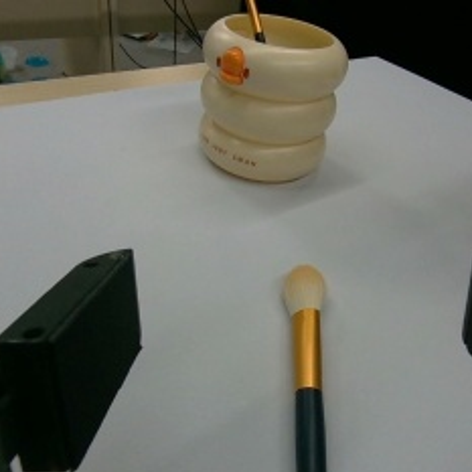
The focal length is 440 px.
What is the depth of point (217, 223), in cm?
29.3
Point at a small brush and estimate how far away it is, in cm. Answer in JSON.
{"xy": [304, 280], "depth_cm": 24.4}
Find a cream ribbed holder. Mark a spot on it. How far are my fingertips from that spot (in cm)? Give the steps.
Where the fingertips would meet: pixel (305, 272), depth: about 11.4 cm
Cream ribbed holder: pixel (272, 82), depth: about 28.0 cm
Forward = object depth - fingertip depth = 28.0 - 11.4 = 16.6 cm
Right of the fingertips: about -0.7 cm
Down from the fingertips: about -11.0 cm
Total distance = sqrt(forward^2 + right^2 + down^2) = sqrt(16.6^2 + (-0.7)^2 + (-11.0)^2) = 19.9 cm
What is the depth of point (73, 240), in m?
0.261
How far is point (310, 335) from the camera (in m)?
0.219
